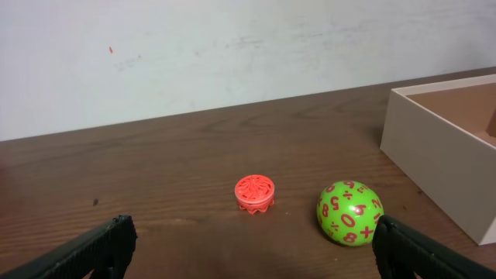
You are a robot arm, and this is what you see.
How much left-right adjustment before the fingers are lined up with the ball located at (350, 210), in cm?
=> right: 9.5 cm
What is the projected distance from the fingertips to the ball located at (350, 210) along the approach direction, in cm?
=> 11.1 cm
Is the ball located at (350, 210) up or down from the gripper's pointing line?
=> down
